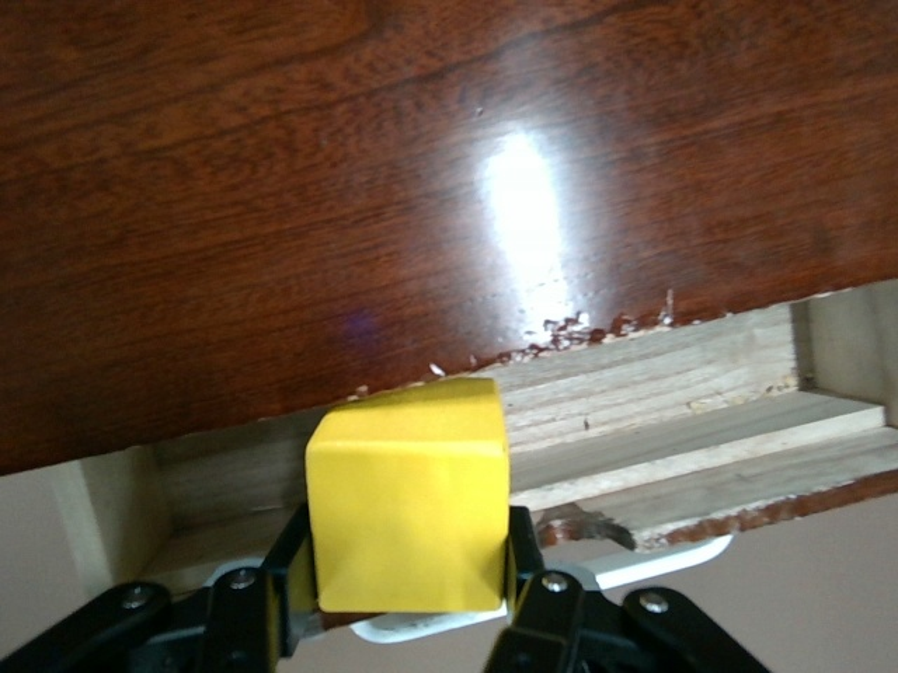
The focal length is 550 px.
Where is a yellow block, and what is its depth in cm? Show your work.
Pixel: (407, 466)
Endpoints: (308, 498), (507, 494)
Span in pixels = √((507 - 308)² + (498 - 494)²) = 199 px
Actual span ≈ 4.7 cm
Distance from the camera = focal length × actual span / span in pixels = 550 × 4.7 / 199 = 13.0 cm
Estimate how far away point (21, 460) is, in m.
0.137
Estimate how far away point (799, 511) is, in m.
0.192
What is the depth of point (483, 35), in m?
0.144
